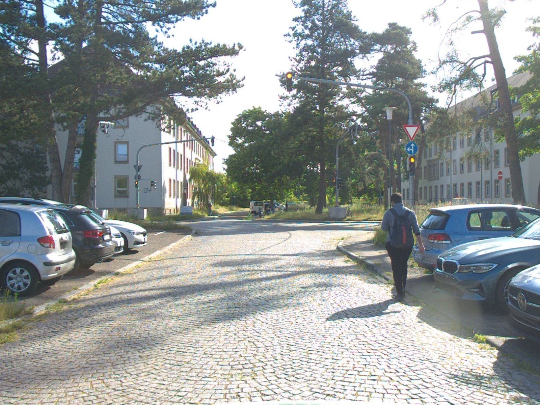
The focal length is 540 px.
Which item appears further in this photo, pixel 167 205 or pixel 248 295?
pixel 167 205

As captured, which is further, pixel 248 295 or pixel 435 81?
pixel 435 81

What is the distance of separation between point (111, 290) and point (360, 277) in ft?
16.6

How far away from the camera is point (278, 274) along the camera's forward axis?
11.7 m

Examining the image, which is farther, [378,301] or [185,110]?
[185,110]

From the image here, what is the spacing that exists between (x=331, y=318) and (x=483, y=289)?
87.3 inches

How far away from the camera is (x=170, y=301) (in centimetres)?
861

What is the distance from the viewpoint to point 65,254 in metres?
10.1

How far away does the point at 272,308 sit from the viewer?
25.9 feet

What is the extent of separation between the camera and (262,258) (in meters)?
15.1

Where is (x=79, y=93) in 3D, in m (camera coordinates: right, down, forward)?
(-10.07, -5.48, 29.24)

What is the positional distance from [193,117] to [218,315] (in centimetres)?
2124

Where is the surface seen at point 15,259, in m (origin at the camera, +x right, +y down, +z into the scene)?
(-4.26, 0.90, 9.31)

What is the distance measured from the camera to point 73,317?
7.74m

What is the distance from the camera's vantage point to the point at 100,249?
39.7 ft

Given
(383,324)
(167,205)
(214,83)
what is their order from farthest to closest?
(167,205) > (214,83) > (383,324)

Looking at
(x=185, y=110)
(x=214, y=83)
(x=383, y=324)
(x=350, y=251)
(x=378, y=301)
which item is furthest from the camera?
(x=214, y=83)

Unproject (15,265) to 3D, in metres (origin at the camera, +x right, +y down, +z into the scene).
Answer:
(-4.26, 1.00, 9.31)

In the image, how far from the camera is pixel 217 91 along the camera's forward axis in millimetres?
30180

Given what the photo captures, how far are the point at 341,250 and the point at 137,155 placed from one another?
1356 inches

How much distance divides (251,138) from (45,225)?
58.0m

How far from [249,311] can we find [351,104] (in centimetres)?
4243

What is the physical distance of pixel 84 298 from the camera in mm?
9482
